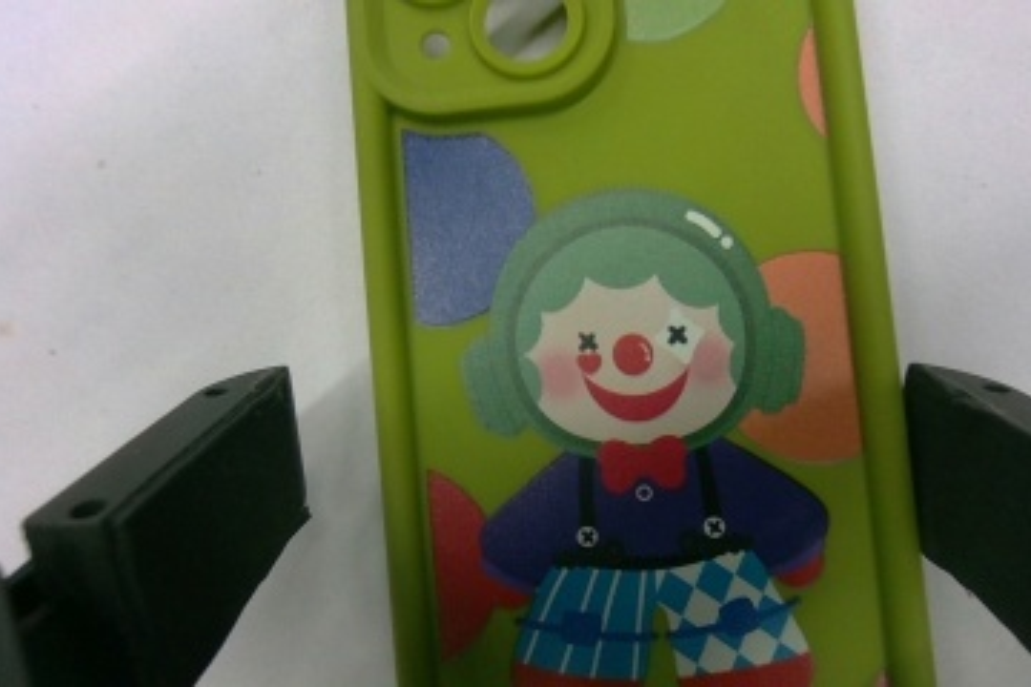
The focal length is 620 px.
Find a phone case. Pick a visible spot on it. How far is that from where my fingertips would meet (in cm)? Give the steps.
Where the fingertips would meet: pixel (597, 385), depth ≈ 11.4 cm
Phone case: pixel (651, 516), depth ≈ 9.3 cm
Ahead = object depth - fingertip depth = 9.3 - 11.4 = -2.1 cm
Right of the fingertips ≈ 0.6 cm
Down from the fingertips ≈ 1.8 cm
Distance = √(ahead² + right² + down²) = √((-2.1)² + 0.6² + 1.8²) = 2.8 cm
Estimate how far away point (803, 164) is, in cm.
9.5
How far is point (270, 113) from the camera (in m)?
0.110
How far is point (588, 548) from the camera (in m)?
0.094
